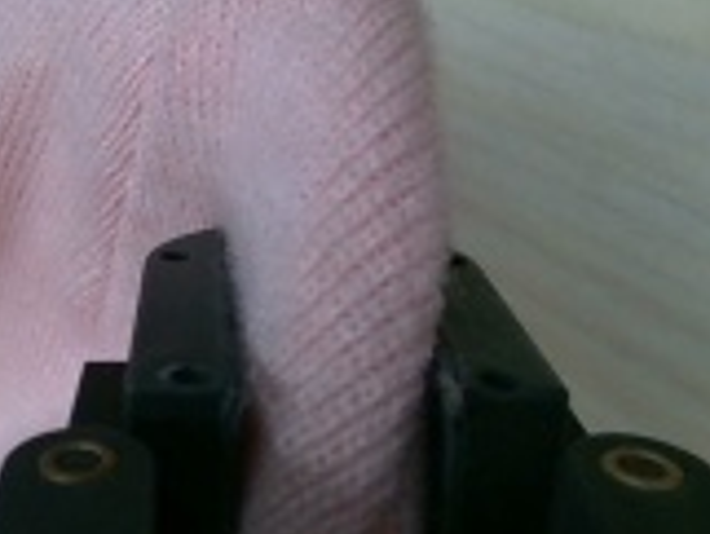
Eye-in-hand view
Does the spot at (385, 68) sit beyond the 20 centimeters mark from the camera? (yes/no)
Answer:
no
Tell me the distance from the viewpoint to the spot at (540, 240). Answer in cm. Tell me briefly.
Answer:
Maybe 17.3 centimeters.
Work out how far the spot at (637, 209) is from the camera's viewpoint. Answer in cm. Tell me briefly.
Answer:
17.1 centimeters, roughly.
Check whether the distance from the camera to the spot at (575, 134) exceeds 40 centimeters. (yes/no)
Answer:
no
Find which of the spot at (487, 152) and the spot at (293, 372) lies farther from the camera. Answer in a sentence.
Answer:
The spot at (487, 152) is more distant.
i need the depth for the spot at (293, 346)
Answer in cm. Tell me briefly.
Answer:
8.3 centimeters or so.
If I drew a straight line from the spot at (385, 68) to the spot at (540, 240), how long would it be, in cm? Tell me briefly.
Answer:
Close to 8.7 centimeters.
